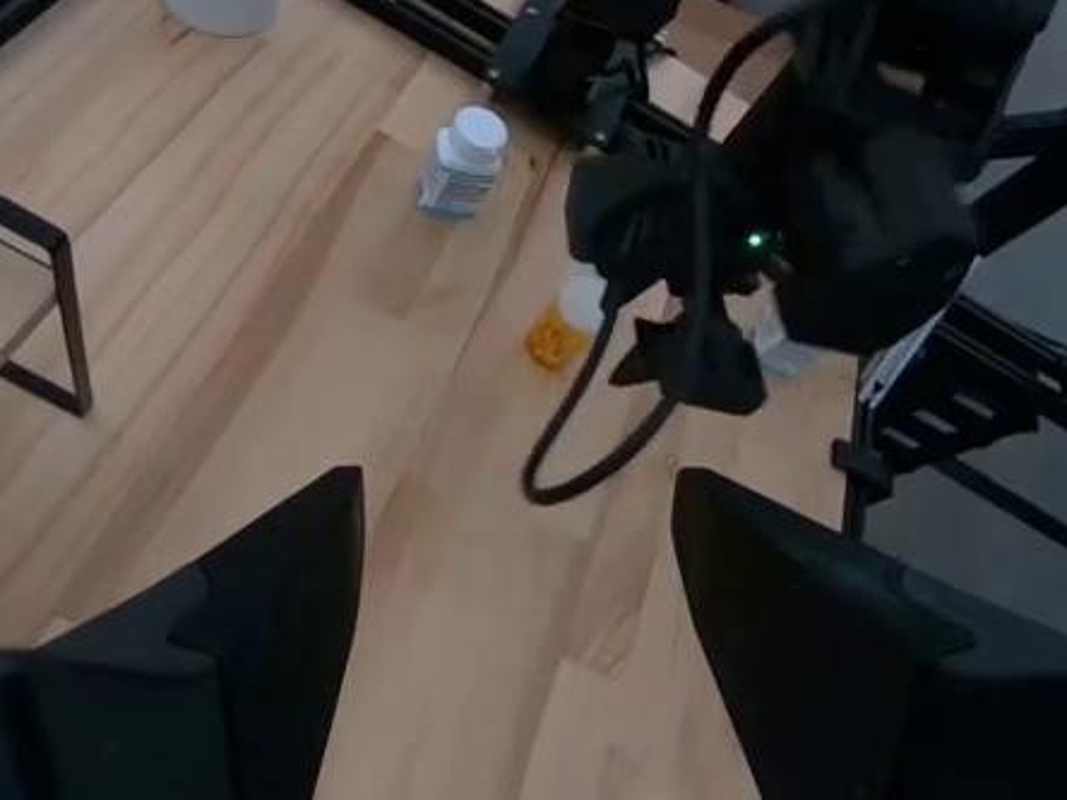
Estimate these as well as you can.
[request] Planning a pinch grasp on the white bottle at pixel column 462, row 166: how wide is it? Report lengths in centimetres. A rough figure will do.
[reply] Around 5 centimetres across.
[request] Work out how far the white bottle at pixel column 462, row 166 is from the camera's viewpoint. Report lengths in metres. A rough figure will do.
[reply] About 0.56 metres from the camera.
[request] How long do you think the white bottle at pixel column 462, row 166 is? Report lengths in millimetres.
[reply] Around 87 millimetres, longest side.
